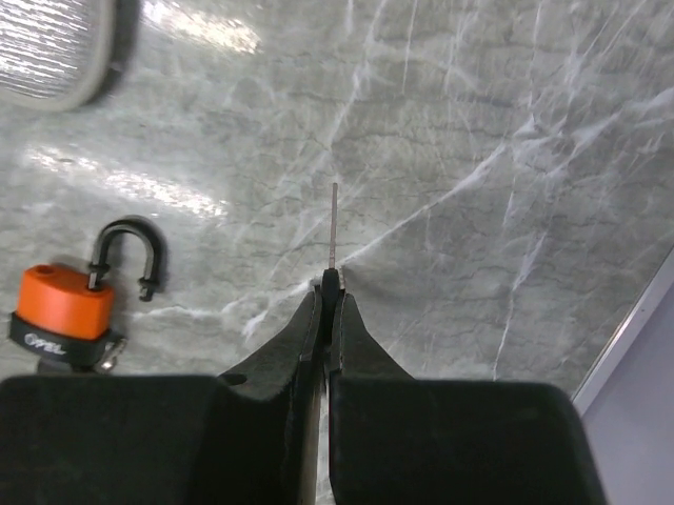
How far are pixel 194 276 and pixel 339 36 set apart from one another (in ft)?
0.445

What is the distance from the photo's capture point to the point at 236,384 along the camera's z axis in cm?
6.9

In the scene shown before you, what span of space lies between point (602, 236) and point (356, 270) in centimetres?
11.7

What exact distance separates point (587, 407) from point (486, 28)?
0.693 ft

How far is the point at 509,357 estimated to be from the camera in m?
0.220

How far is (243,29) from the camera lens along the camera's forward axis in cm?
17.0

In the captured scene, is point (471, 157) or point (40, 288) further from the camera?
point (40, 288)

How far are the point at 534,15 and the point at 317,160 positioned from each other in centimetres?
10.4

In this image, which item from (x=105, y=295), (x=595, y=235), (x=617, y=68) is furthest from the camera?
(x=105, y=295)

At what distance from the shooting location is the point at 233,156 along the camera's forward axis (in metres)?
0.191

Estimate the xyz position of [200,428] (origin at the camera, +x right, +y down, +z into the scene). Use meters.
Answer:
(-0.011, 0.014, 0.032)

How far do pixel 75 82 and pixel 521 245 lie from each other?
0.209 m

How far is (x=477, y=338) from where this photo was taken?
21.7cm

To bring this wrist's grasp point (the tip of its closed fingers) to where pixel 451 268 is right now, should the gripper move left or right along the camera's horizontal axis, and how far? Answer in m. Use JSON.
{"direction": "right", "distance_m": 0.058}

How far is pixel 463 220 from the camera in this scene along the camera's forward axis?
19.4cm

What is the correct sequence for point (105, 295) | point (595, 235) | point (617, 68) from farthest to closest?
point (105, 295)
point (595, 235)
point (617, 68)

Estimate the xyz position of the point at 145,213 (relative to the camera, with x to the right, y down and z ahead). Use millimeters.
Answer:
(-99, -19, 204)

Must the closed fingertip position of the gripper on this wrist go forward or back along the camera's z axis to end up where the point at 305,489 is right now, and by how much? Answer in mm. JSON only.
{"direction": "back", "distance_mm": 72}

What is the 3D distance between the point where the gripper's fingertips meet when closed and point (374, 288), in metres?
0.065

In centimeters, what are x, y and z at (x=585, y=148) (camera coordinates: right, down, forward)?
(10.4, -4.4, 17.7)

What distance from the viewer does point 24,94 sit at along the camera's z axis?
175mm

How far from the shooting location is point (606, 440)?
24.8 cm

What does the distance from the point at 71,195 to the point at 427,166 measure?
0.175 meters

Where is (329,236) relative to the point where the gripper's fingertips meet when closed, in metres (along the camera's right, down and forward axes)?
(-0.002, -0.025, 0.053)

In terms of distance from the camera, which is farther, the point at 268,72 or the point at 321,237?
the point at 321,237

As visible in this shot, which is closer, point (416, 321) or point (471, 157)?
point (471, 157)

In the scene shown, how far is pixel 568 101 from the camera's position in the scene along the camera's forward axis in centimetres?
17.1
